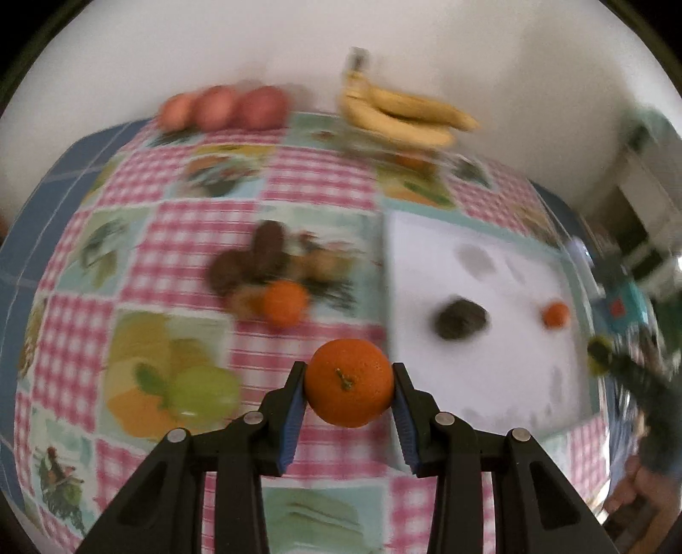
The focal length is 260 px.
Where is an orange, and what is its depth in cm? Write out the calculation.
Position in the image: (349, 376)
Opposite edges: (304, 383), (393, 383)
Size in the image = 393 - 304 = 89 px
Physical size ≈ 3.5 cm
Distance = focal length × physical size / size in the image = 260 × 3.5 / 89 = 10.2 cm
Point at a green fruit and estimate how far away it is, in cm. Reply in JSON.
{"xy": [202, 395], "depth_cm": 13.4}
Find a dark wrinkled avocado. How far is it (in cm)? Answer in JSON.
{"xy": [463, 318], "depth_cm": 18.9}
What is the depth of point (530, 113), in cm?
31.0
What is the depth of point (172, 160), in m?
0.254
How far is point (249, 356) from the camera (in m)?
0.182
